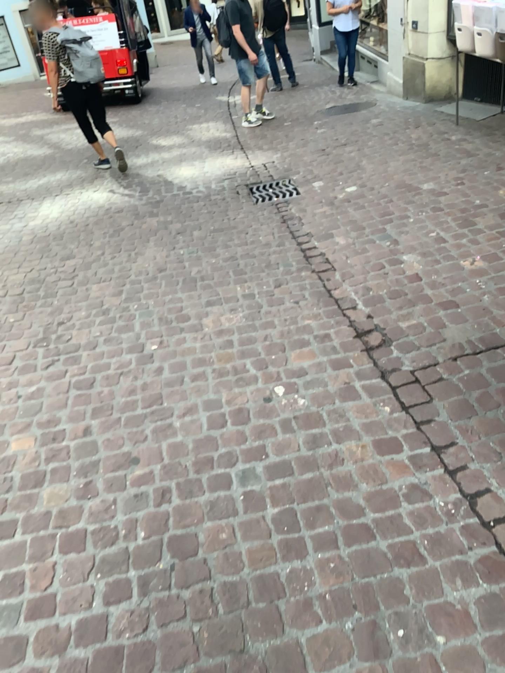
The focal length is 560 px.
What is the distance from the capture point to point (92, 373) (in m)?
2.55

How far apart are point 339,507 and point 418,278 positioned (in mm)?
1516

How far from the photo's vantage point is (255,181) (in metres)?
4.69

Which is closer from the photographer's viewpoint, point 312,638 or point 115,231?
point 312,638

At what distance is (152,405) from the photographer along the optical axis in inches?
91.0

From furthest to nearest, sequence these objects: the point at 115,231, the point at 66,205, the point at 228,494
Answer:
1. the point at 66,205
2. the point at 115,231
3. the point at 228,494

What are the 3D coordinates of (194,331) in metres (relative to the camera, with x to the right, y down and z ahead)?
(-0.28, 0.01, 2.77)

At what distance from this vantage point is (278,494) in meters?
1.85

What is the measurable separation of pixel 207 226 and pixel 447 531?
2798 mm

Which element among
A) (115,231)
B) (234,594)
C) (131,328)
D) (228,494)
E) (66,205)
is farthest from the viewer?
(66,205)

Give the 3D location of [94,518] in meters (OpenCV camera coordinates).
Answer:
(-0.51, 0.62, 1.84)

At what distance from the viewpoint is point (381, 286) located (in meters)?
2.92

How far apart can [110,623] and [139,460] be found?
2.02ft

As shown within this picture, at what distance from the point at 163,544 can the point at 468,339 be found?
4.91 ft

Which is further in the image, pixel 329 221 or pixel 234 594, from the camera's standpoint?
pixel 329 221

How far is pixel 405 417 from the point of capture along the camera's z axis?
2076 millimetres

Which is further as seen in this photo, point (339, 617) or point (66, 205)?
point (66, 205)

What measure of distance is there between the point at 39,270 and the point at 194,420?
1.96 meters

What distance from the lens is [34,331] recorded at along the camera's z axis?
116 inches

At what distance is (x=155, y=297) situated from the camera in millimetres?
3115

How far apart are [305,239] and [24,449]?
2134mm

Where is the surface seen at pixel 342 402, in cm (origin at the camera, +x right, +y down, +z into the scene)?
(35, 29, 220)

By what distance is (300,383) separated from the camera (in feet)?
7.62
